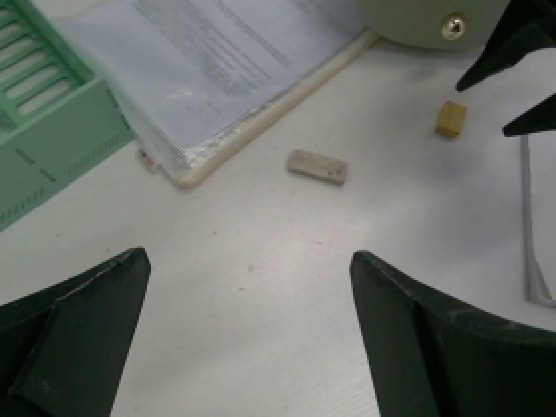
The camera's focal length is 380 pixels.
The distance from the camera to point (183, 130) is 356 millimeters.
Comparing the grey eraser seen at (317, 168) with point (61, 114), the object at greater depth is the grey eraser seen at (317, 168).
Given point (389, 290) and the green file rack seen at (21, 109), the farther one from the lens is the green file rack seen at (21, 109).
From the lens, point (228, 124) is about 364 millimeters away.
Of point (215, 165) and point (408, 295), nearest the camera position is point (408, 295).
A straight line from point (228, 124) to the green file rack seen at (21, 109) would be 206 millimeters long.
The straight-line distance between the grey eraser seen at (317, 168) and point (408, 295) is 265 millimeters.
